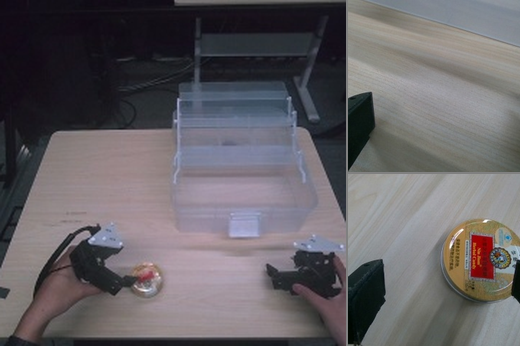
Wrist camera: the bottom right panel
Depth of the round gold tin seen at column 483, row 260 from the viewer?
13.1 centimeters.
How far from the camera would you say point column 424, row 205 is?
17.3 centimeters.
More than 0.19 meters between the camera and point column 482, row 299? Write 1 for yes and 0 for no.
0
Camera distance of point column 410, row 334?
13.2 centimeters.
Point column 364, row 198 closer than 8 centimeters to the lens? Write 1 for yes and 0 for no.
0
